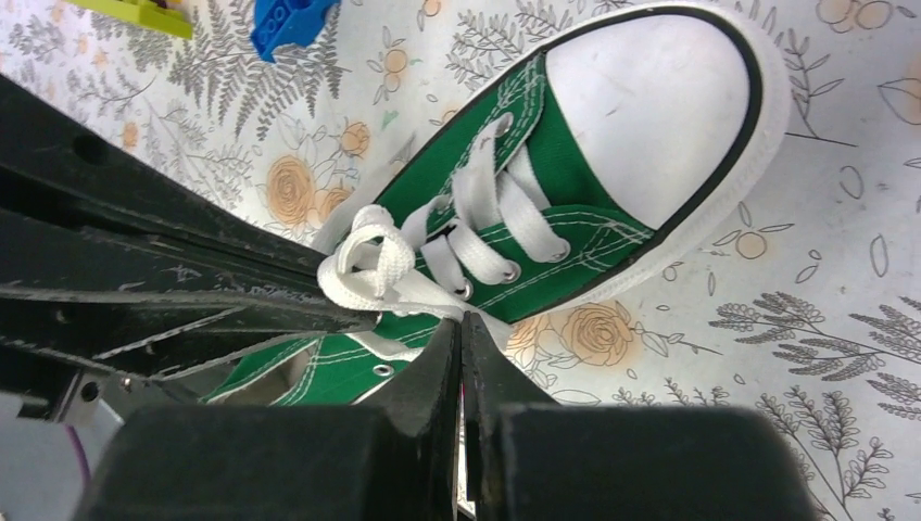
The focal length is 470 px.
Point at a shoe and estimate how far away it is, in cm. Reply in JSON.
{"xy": [596, 160], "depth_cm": 14.2}
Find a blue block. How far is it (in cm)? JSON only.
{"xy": [299, 29], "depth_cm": 23.8}
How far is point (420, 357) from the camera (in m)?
0.105
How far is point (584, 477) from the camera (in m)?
0.031
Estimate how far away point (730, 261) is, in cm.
16.7
